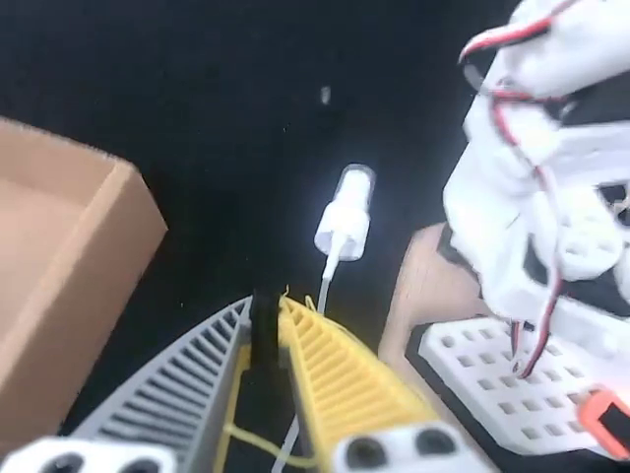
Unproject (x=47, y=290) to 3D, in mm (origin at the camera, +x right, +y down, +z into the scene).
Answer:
(-88, 21, 154)

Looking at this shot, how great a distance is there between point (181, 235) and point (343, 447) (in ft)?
0.571

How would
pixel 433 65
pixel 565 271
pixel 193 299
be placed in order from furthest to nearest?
pixel 433 65 > pixel 193 299 > pixel 565 271

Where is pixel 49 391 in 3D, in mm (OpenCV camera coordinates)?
(-95, 60, 167)

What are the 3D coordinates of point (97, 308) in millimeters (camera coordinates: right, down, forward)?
(-84, 32, 182)

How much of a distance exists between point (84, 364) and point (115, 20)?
24.1 centimetres

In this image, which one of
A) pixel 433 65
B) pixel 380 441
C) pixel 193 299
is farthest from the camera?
pixel 433 65

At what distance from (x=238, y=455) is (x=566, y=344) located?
13.9 cm

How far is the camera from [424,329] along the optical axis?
0.652ft

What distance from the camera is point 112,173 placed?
0.176 meters

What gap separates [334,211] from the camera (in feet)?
0.687

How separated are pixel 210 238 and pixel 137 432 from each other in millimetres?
154

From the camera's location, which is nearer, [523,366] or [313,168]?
[523,366]

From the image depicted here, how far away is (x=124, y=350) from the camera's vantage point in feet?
0.668

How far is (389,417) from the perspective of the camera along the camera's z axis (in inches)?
3.34

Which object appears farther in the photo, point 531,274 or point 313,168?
point 313,168

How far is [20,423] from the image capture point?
0.155 meters

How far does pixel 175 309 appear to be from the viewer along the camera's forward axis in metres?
0.211

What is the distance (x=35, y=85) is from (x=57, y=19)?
6.4cm

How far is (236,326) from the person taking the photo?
117 mm

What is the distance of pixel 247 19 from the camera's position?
0.308 metres

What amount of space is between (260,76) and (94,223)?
0.520 feet

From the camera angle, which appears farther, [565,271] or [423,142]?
[423,142]
